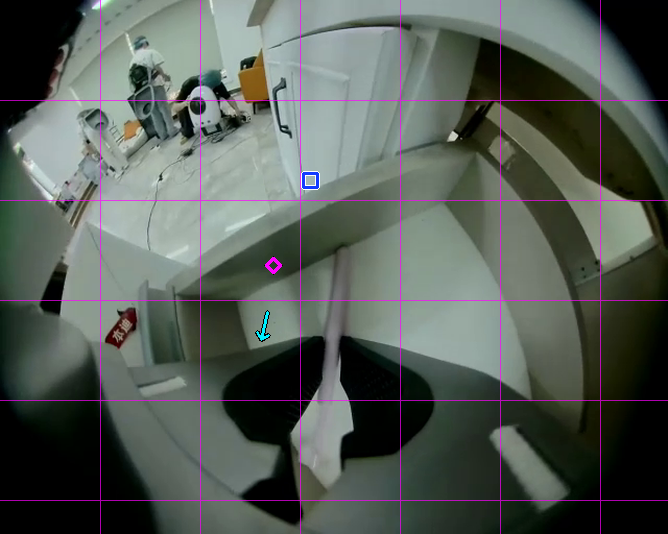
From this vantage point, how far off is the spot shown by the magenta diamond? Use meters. 0.11 m
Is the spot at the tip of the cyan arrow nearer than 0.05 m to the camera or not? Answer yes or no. no
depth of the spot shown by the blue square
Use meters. 0.29 m
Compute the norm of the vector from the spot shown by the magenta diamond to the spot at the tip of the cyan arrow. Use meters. 0.07 m
